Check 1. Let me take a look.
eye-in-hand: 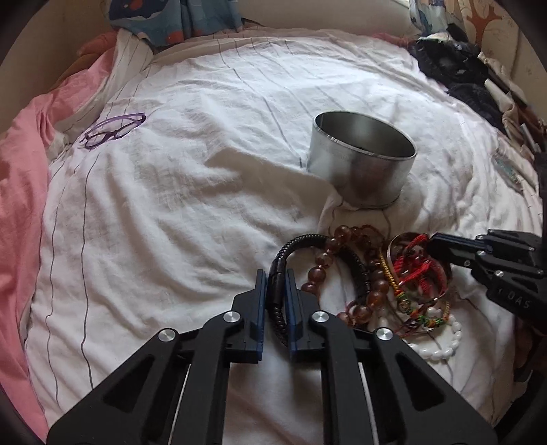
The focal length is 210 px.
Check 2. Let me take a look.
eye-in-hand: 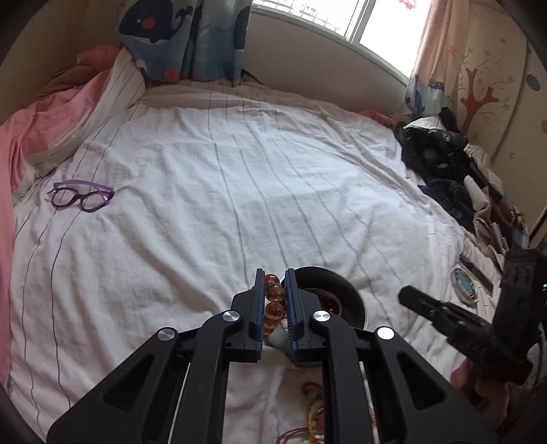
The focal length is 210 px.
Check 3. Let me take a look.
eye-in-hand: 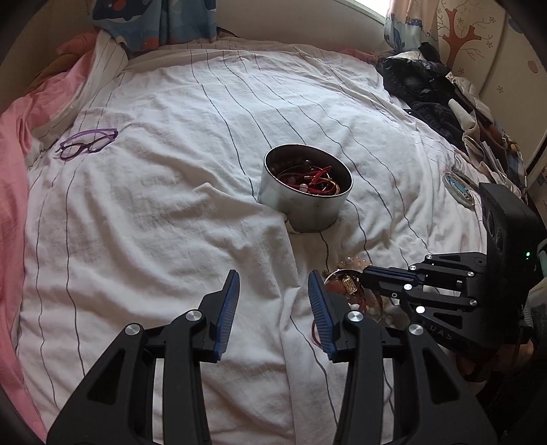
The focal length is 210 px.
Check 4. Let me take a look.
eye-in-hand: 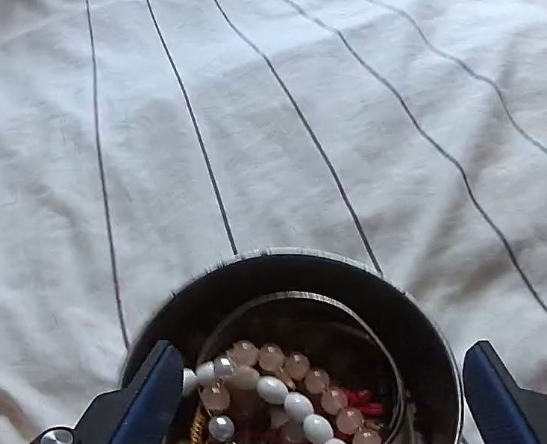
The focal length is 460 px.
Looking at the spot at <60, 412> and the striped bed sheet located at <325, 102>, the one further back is the striped bed sheet located at <325, 102>.
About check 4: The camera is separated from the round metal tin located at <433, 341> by 0.124 m.
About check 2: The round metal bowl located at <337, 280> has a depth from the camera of 0.218 m.
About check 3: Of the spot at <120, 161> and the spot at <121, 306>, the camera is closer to the spot at <121, 306>.
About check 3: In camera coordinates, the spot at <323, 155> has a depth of 0.244 m.
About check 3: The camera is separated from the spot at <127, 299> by 0.134 m.
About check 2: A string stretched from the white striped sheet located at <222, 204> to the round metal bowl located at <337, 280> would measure 0.178 m.
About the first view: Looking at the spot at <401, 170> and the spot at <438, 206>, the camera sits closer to the spot at <401, 170>.
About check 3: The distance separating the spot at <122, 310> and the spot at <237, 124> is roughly 0.295 m.
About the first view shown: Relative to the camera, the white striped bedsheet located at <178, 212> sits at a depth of 0.149 m.
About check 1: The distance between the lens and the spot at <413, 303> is 0.117 m.
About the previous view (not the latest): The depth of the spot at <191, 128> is 0.273 m.
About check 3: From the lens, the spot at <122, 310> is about 0.129 m away.
